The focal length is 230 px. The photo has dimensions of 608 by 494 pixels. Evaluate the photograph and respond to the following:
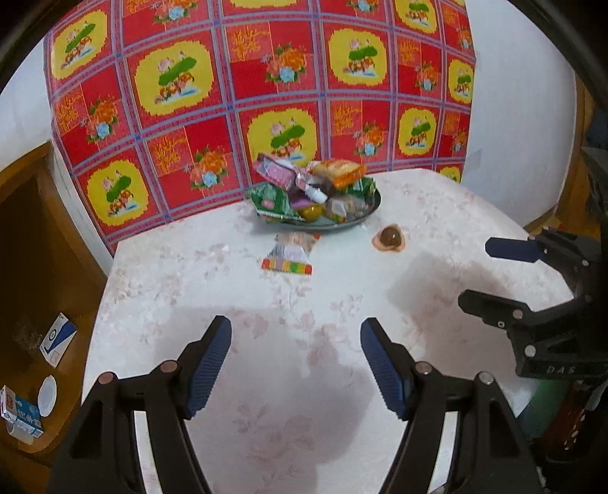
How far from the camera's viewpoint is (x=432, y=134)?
0.398 m

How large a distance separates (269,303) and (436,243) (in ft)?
0.676

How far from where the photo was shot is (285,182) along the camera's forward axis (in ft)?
0.877

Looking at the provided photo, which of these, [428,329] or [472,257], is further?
[472,257]

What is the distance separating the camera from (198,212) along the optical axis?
14.62 inches

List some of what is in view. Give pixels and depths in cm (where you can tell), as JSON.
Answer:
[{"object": "table", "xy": [198, 289], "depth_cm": 22.7}, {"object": "wooden shelf", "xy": [38, 342]}, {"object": "brown jelly cup", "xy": [390, 238], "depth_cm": 24.1}, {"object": "dark round plate", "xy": [352, 225], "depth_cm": 28.2}]

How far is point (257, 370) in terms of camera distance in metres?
0.160

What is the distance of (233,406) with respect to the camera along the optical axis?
0.139 metres

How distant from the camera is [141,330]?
0.190m

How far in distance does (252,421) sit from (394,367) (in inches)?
4.41

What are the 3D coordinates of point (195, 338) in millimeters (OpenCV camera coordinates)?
(-87, 69, 183)

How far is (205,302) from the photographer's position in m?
0.212

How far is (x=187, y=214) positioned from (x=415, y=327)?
0.371m

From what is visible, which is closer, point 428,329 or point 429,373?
point 429,373

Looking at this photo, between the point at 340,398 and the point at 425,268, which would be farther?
the point at 425,268

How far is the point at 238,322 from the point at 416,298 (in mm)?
163

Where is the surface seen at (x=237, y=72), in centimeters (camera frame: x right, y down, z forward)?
(-8.1, -26.7, 24.5)

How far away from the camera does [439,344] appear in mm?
154
